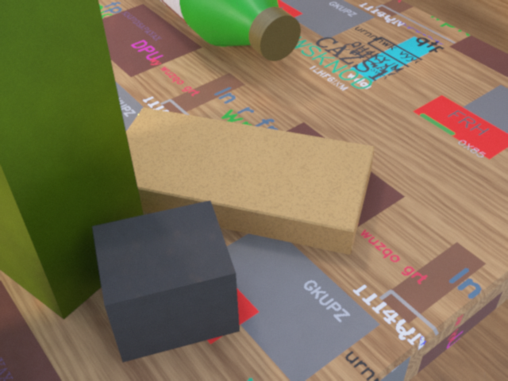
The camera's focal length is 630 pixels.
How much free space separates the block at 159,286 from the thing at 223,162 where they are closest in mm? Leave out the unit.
20
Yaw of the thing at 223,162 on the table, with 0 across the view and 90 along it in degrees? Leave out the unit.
17
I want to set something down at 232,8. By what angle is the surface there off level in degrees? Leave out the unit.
58
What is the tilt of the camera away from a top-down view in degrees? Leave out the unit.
46
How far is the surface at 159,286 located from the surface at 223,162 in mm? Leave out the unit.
101
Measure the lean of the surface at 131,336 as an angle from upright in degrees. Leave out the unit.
0
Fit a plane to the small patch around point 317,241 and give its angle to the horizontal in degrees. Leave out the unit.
90
